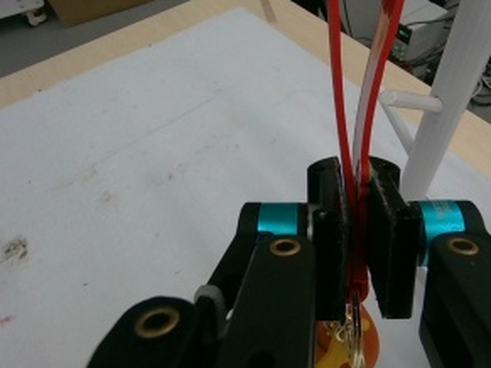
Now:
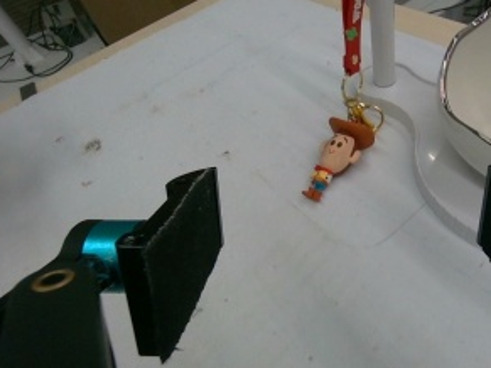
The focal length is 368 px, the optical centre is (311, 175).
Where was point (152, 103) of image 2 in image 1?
[103, 186]
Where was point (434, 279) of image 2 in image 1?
out of view
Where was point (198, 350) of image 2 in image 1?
out of view
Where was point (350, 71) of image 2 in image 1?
hidden
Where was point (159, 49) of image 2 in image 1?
[114, 91]
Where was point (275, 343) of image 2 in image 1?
out of view
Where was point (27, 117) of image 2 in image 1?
out of view
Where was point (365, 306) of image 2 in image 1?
out of view
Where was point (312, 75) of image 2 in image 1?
hidden
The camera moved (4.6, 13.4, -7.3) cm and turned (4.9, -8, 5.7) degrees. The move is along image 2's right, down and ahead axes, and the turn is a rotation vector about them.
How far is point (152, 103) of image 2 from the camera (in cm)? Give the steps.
In image 1: (103, 186)
Lens distortion: small
Without the rotation = (103, 186) rotated by (-4.9, 8, -5.7) degrees = (168, 233)
Disparity in y = 233 - 103 = 130 px
Pixels from centre = 233 - 175 = 58 px
Depth = (focal length · move down - pixels from centre · move ahead) / disparity = (368 · 13.4 - 58 · (-7.3)) / 130 = (4931.2 - (-423.4)) / 130 = 5354.6 / 130 = 41.2 cm
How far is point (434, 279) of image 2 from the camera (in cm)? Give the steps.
In image 1: out of view, so can't triangulate
Estimated depth ≈ 22.7 cm
